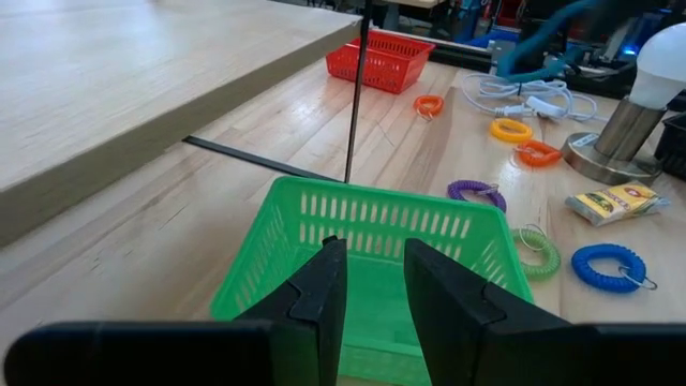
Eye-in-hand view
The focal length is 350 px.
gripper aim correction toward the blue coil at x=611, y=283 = 187 millimetres to the right, 93 millimetres down
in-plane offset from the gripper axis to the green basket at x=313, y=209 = 33 millimetres to the left, 38 millimetres down
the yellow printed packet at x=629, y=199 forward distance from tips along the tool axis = 207 millimetres
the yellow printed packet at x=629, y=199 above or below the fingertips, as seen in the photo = above
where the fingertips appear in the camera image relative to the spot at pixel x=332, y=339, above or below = above
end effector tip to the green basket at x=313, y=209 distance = 142 millimetres
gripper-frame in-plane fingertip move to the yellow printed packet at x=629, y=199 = 256 millimetres to the right, 58 millimetres down
